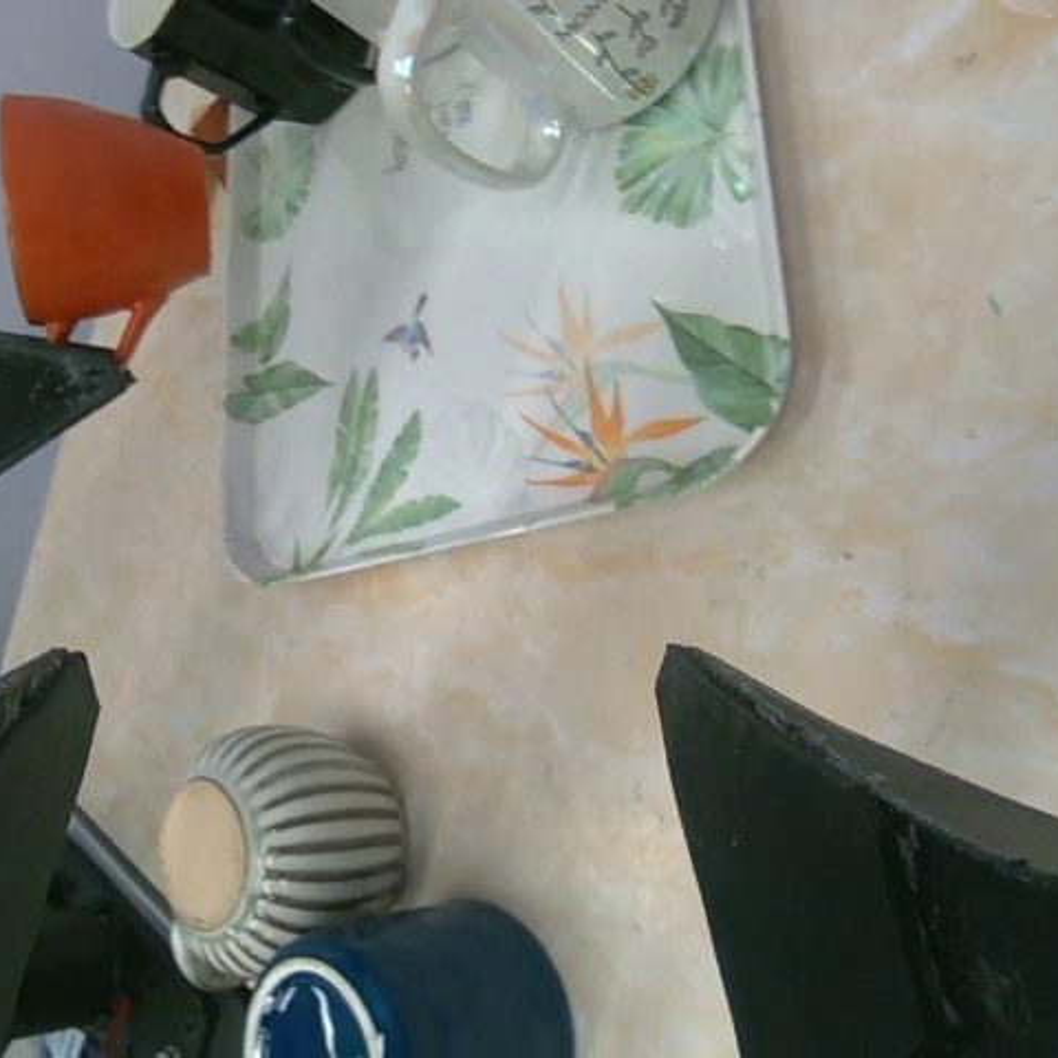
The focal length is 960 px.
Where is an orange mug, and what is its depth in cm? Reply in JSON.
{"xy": [104, 177], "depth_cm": 25.7}
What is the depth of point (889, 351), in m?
0.301
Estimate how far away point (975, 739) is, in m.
0.267
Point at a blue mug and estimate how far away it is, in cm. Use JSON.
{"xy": [428, 981], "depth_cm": 31.1}
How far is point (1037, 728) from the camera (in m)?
0.257
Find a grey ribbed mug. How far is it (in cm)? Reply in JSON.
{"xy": [285, 821], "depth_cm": 36.3}
